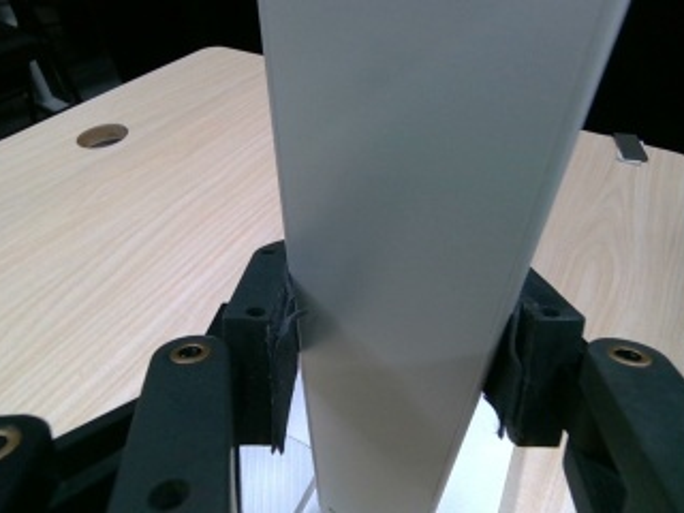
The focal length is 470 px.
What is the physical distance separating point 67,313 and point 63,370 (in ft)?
0.151

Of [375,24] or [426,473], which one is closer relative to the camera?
[375,24]

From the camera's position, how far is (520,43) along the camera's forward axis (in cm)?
5.2

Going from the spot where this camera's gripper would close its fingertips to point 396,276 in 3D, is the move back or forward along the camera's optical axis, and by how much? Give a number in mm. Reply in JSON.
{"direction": "back", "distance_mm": 34}

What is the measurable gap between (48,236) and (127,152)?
4.83 inches

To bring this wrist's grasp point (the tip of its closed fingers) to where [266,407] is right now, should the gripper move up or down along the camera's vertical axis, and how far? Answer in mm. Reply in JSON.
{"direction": "down", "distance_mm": 18}

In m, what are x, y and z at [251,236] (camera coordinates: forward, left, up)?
(0.348, 0.068, 0.015)

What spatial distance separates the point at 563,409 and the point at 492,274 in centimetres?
2.9

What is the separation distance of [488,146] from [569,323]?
3.6 centimetres

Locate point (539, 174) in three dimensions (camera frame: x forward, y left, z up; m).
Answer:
(0.060, -0.026, 0.011)

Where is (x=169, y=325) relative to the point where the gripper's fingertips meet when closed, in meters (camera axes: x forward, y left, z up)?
(0.175, 0.117, -0.036)

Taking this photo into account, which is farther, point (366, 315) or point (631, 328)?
point (631, 328)

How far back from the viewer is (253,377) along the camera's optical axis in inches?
3.05

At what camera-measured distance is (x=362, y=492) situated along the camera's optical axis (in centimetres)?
15.2

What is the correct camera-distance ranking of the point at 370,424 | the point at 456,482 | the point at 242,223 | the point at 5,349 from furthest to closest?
the point at 242,223, the point at 5,349, the point at 456,482, the point at 370,424

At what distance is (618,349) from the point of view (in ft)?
0.241

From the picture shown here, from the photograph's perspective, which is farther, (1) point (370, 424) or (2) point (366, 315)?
(1) point (370, 424)

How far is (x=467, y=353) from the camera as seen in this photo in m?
0.084

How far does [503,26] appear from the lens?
0.168 feet

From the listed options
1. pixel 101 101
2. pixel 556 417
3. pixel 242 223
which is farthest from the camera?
pixel 101 101

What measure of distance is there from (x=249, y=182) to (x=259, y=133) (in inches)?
3.33

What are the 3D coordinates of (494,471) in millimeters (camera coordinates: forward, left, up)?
(220, -73, -103)

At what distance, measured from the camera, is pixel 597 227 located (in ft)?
1.136

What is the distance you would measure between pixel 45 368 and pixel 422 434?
0.250 meters

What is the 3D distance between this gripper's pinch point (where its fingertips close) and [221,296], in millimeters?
214

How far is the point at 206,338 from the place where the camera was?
0.248 ft

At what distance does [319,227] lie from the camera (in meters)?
0.079
